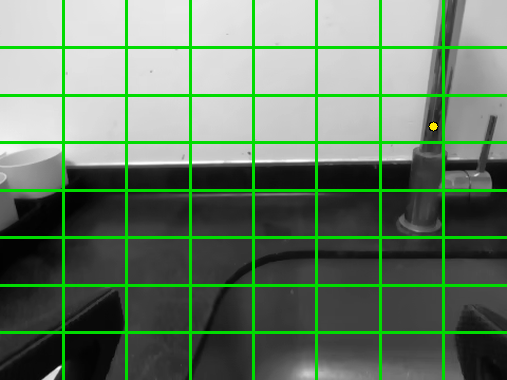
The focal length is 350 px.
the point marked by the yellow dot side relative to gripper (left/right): right
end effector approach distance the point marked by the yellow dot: 30.3 cm
